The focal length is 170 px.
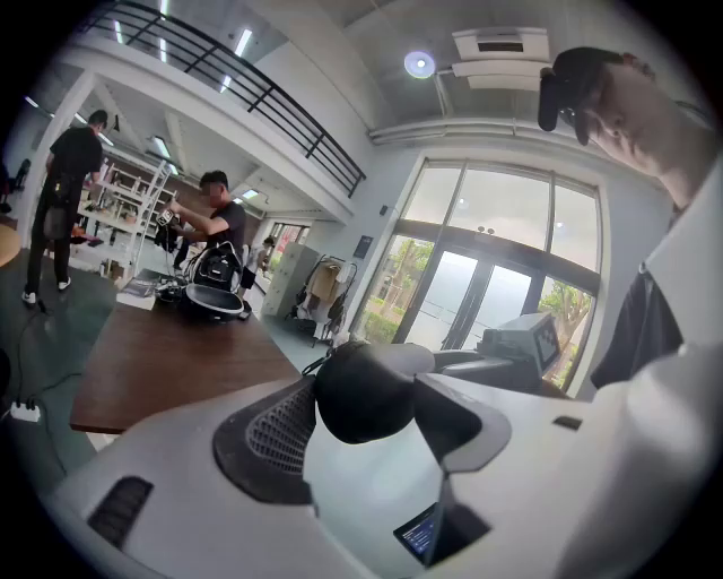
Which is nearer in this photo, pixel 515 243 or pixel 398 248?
pixel 515 243

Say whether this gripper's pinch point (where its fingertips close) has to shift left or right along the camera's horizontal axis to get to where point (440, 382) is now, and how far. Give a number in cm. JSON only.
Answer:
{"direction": "right", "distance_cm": 3.8}

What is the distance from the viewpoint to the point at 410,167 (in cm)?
308.1

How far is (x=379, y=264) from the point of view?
129.86 inches

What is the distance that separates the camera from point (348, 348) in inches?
4.40

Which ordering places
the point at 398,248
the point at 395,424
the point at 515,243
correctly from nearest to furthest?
the point at 395,424 < the point at 515,243 < the point at 398,248

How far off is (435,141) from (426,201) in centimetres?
145.7

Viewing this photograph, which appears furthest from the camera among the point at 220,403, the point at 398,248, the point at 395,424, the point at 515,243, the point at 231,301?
the point at 398,248

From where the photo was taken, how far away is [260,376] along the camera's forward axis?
58.1 cm

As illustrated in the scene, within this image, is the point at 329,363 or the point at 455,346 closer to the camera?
the point at 329,363

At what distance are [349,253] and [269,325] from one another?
2.09 m

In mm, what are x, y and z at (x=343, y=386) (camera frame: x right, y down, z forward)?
(-13, 60, 100)

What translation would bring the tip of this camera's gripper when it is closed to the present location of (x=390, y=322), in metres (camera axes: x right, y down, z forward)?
(0.458, 0.507, 2.879)

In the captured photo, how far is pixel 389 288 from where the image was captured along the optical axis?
3.14 metres

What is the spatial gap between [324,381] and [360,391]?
0.082 ft

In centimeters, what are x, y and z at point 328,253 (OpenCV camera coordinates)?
(-80.4, -84.2, 374.2)

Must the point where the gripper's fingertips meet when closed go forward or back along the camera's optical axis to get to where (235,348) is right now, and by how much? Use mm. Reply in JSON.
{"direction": "forward", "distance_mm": 537}

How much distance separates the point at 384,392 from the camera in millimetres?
97

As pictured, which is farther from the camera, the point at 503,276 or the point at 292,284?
the point at 292,284

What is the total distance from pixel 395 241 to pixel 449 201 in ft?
4.18

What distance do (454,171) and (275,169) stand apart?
337.6 centimetres

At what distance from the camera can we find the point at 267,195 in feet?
12.08

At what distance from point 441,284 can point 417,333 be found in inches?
34.22

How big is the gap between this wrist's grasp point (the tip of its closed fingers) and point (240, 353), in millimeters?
796

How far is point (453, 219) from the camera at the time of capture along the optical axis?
269.5 centimetres

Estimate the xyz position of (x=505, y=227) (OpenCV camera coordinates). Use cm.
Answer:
(224.4, -101.0, 217.2)

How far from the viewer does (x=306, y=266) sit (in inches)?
145.72
